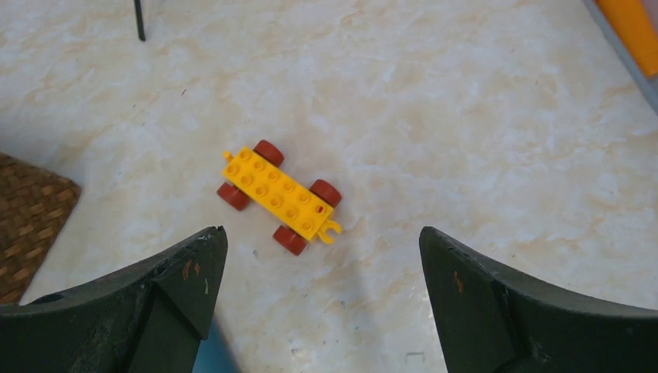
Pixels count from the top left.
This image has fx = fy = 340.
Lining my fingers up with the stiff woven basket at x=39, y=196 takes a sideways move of 23.7 centimeters left.
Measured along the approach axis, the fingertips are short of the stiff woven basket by 9.4 centimeters.
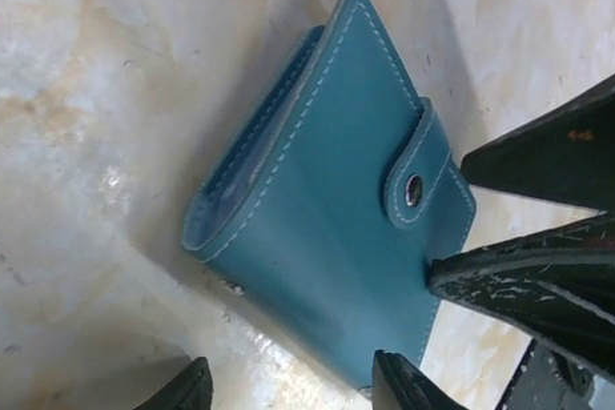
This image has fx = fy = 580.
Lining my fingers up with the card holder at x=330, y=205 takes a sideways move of 0.8 centimeters right.
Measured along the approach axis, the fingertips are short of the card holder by 2.8 centimeters.
